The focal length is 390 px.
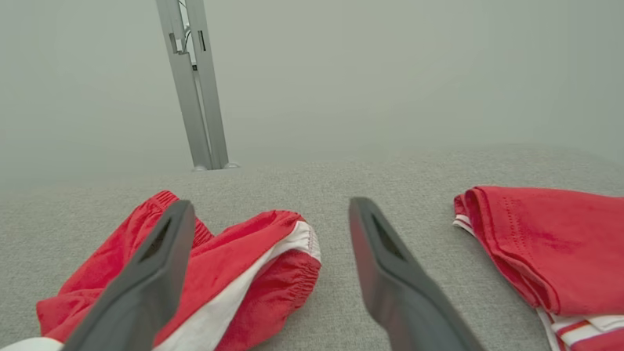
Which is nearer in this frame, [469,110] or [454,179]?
[454,179]

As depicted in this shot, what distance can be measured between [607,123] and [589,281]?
2.358 ft

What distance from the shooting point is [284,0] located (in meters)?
0.660

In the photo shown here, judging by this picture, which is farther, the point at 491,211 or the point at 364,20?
the point at 364,20

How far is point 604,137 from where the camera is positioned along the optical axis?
834 mm

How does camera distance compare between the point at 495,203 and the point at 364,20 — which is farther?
the point at 364,20

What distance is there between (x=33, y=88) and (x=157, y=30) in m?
0.281

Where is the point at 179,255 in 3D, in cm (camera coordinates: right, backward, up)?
(-3.1, -8.9, -1.9)

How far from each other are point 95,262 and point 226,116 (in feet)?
1.677

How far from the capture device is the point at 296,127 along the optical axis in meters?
0.767

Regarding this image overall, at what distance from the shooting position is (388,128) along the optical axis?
786mm

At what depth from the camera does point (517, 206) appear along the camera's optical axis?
11.86 inches

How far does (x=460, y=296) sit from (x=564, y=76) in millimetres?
666

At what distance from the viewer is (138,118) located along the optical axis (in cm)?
72.9

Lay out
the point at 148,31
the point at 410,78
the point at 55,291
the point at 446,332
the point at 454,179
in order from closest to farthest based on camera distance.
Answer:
the point at 446,332
the point at 55,291
the point at 454,179
the point at 148,31
the point at 410,78

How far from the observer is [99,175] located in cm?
77.0

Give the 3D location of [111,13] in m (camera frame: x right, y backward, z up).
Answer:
(-0.351, -0.638, 0.287)

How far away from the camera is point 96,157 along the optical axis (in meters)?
0.758

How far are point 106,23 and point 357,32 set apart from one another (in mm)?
447

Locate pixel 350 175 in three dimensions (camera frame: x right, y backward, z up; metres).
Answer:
(0.041, -0.436, -0.001)

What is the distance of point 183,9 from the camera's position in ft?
2.132

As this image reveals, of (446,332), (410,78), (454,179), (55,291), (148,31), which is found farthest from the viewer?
(410,78)

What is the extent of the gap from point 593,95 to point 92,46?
93.8 cm
